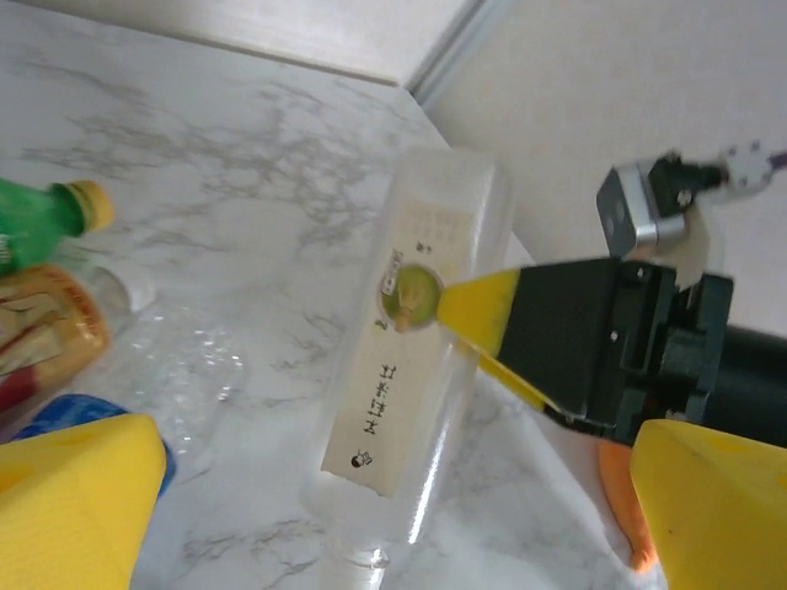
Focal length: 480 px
fingers to the green bottle how far
I need it in centimetres.
Answer:
24.5
